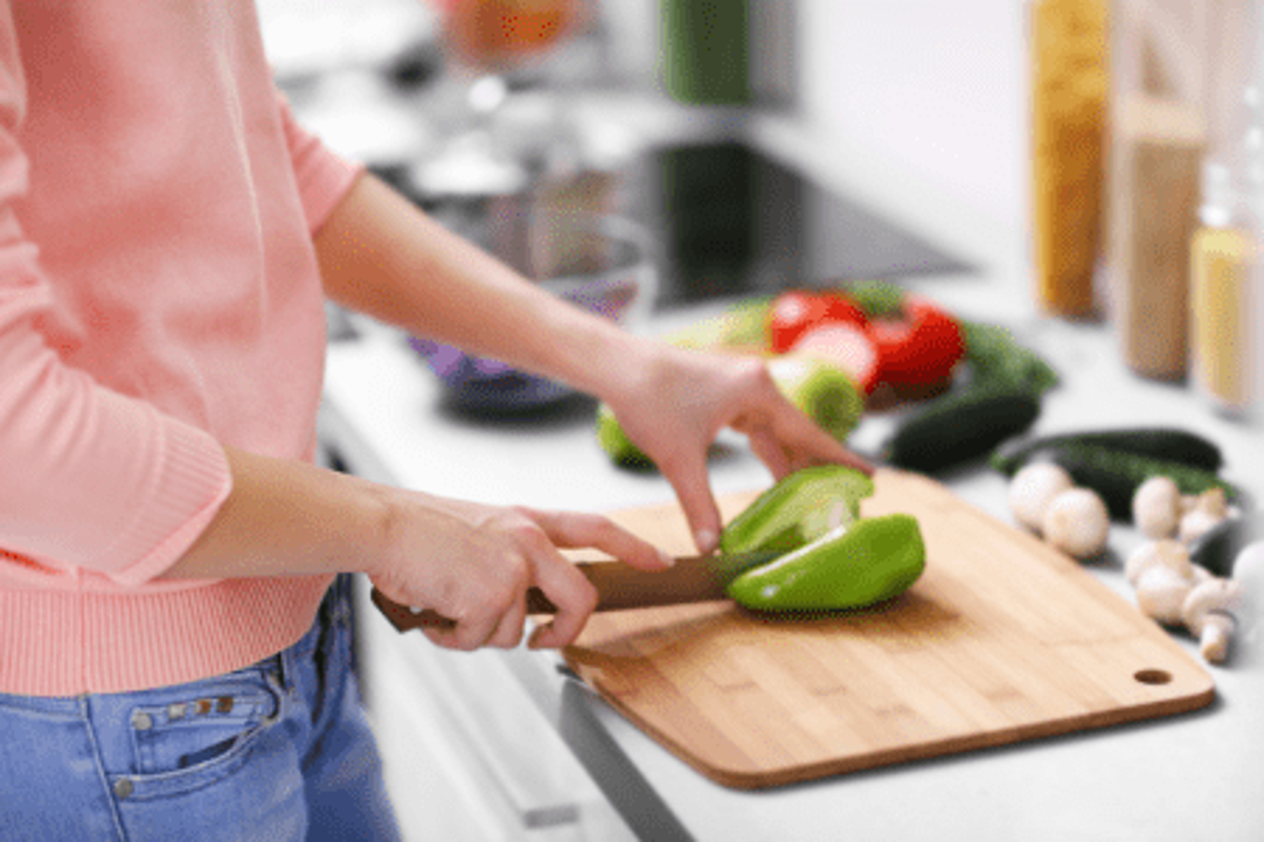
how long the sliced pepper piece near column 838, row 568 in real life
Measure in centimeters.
9.8 centimeters
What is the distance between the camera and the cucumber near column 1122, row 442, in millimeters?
1311 millimeters
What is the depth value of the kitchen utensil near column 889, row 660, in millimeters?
1097 millimeters
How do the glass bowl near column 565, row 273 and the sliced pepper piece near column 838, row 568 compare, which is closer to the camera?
the sliced pepper piece
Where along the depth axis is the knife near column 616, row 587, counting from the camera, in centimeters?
112.6 centimeters
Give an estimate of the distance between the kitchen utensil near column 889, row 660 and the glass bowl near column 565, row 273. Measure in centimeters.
65.0 centimeters
